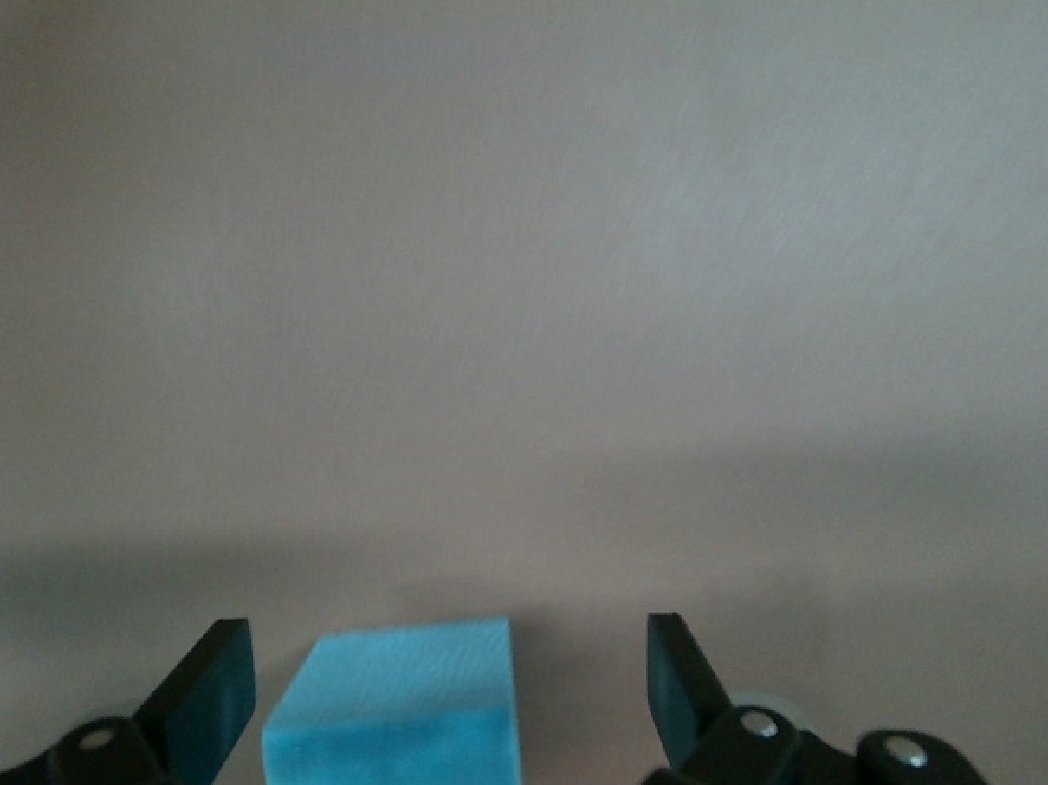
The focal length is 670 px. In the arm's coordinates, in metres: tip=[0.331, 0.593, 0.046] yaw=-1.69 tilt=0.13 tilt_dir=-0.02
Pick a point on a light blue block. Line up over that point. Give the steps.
Light blue block: at (394, 713)
Where the gripper would land: (464, 569)
Error right in the image: about -0.014 m
Error up in the image: about -0.018 m
Image right, in the arm's axes = (cos(yaw), sin(yaw)) = (cos(-1.69), sin(-1.69)) = (-0.119, -0.993)
Image up, in the arm's axes = (-sin(yaw), cos(yaw)) = (0.993, -0.119)
Move = error right * image right + error up * image up = -0.014 * (-0.119, -0.993) + (-0.018) * (0.993, -0.119) = (-0.016, 0.016) m
New position = tip + move = (0.331, 0.593) + (-0.016, 0.016) = (0.315, 0.609) m
Length of the move = sqrt((-0.016)^2 + 0.016^2) = 0.023 m
Already lined up (within 0.02 m)? 0.023 >= 0.02, so no
